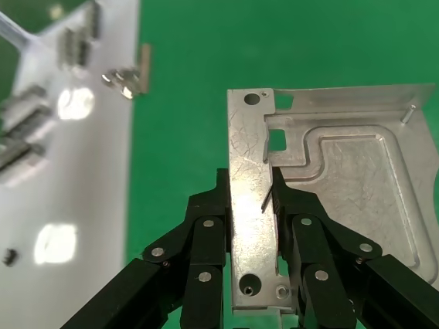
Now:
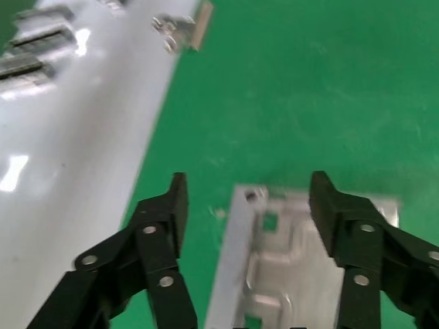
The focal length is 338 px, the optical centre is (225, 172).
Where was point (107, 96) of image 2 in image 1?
[94, 155]
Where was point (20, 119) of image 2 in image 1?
[27, 201]
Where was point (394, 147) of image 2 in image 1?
hidden
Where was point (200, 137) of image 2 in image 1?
[170, 172]
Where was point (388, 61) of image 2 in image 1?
[315, 44]
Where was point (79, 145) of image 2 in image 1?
[82, 208]
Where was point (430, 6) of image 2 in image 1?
out of view
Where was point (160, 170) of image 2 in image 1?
[144, 215]
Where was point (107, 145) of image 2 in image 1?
[106, 200]
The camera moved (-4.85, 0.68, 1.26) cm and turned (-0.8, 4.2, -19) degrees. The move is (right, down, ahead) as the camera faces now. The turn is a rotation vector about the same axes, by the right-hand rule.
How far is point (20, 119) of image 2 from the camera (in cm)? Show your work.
Same point in image 1: (27, 201)
Lens distortion: small
Corrected for the turn = (27, 201) rotated by (0.8, -4.2, 19) degrees = (-5, 124)
Parallax in x = -5 - 20 = -25 px
Pixels from centre = -5 - 225 = -230 px
Depth = (focal length × move right - pixels from centre × move ahead) / parallax = (338 × (-4.85) - (-230) × 1.26) / (-25) = (-1639.3 - (-289.8)) / (-25) = -1349.5 / (-25) = 54.0 cm
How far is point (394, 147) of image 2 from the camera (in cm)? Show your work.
Same point in image 1: hidden, so can't triangulate
Depth by eye ≈ 25.0 cm
